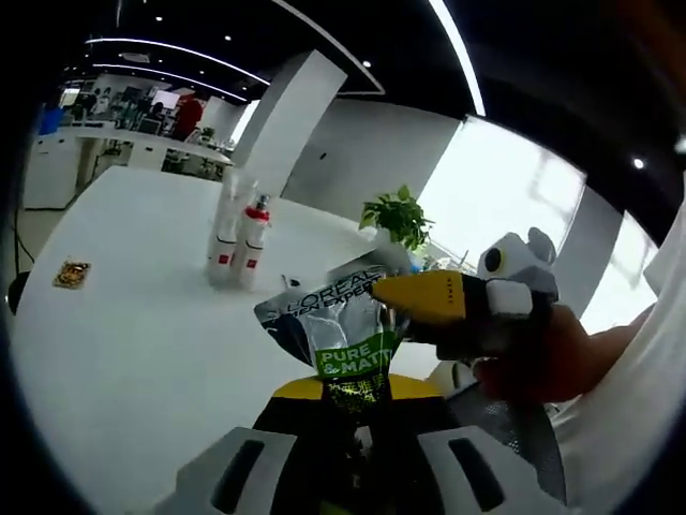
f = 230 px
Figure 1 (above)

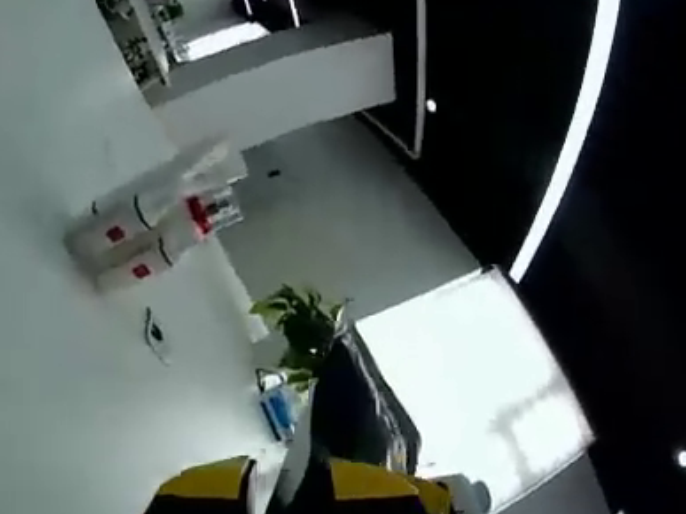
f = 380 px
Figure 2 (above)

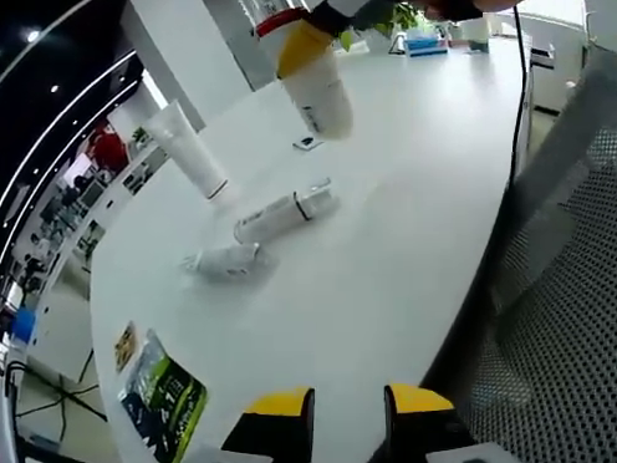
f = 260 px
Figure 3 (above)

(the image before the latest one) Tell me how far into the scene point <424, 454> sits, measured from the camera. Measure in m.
approx. 2.288 m
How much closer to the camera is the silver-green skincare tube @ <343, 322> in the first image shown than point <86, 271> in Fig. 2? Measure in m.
0.192 m
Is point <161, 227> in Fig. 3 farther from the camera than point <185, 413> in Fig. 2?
yes
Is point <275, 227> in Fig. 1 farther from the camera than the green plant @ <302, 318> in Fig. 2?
no
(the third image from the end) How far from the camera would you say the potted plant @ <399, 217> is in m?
approx. 1.128 m
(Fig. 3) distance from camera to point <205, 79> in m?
approx. 2.276 m
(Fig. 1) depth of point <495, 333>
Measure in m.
approx. 0.116 m
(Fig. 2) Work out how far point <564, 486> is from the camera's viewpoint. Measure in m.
approx. 2.081 m
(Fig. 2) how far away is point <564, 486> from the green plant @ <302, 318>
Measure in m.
approx. 2.542 m
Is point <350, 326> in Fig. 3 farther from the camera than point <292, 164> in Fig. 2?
no
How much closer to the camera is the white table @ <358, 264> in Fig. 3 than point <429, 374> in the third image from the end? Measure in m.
0.174 m
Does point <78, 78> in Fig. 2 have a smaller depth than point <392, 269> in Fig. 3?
no
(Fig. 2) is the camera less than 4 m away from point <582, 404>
yes
